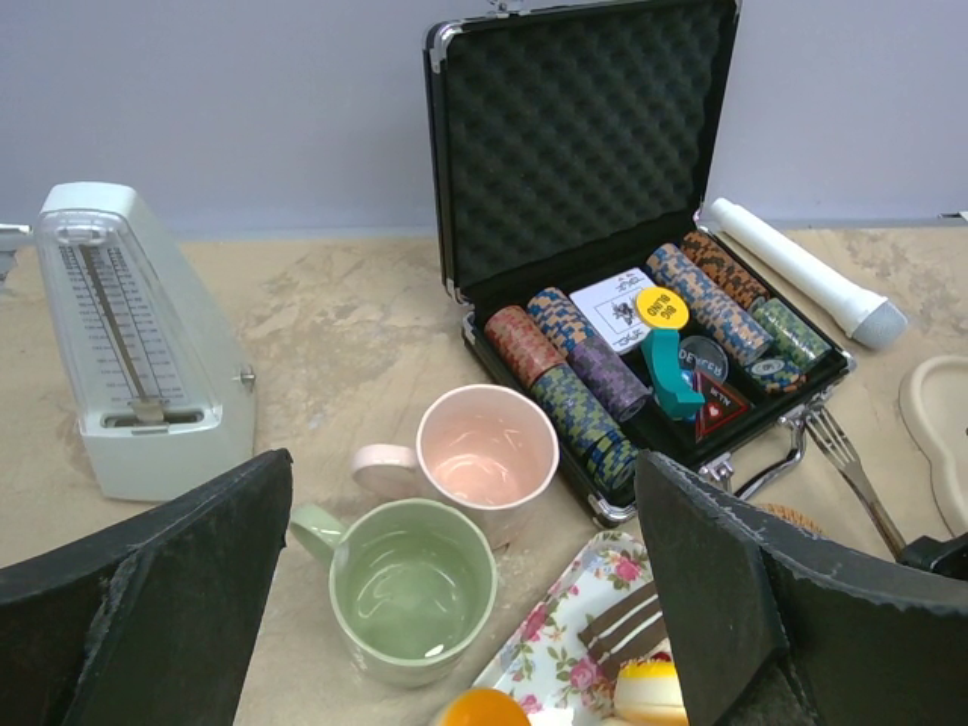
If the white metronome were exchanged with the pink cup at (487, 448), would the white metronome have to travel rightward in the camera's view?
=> Yes.
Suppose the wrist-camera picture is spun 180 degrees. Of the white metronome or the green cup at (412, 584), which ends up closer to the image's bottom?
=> The white metronome.
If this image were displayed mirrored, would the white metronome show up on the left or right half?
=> Right.
